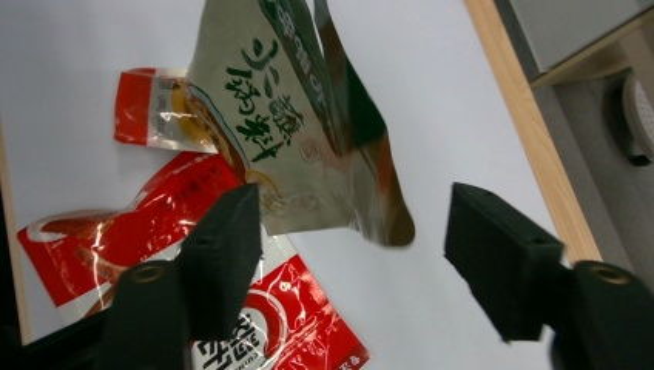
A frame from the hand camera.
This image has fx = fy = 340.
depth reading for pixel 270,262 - 0.27m
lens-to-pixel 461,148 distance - 0.38m
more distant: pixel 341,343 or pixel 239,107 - pixel 341,343
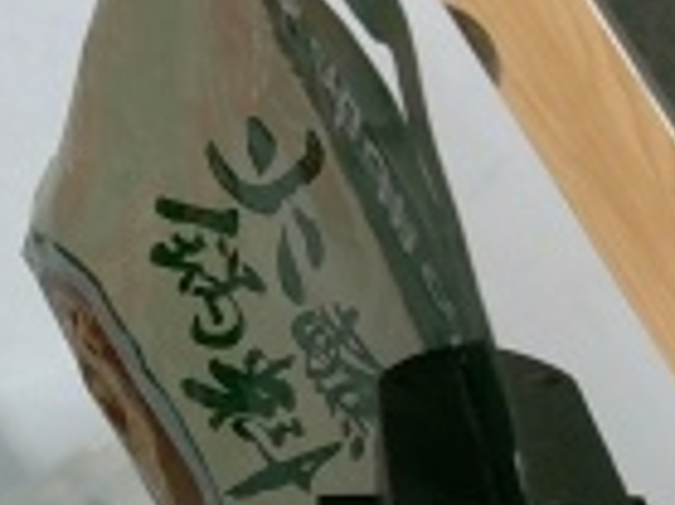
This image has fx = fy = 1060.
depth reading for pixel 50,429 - 0.31m
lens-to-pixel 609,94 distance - 0.47m
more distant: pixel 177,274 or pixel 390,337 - pixel 177,274
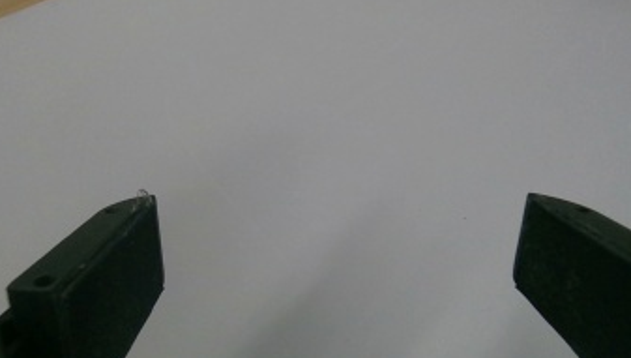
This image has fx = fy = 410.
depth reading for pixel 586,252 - 0.08m
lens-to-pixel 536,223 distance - 0.09m
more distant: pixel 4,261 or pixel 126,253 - pixel 4,261
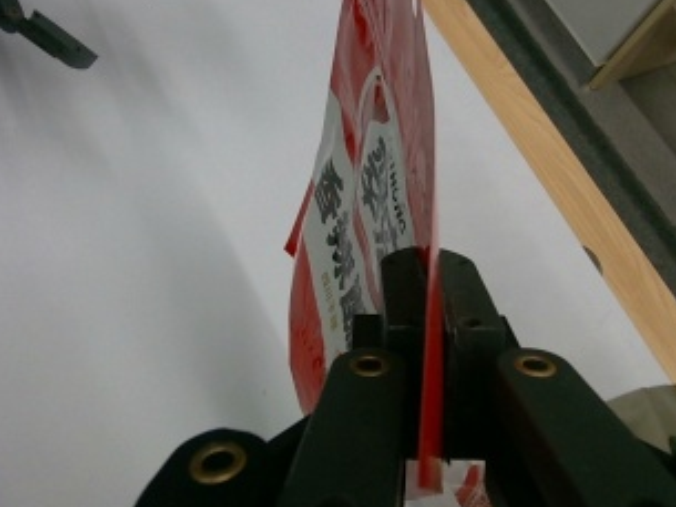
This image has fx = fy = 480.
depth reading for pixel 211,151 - 0.42m
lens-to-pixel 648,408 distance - 0.27m
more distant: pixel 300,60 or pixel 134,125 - pixel 300,60
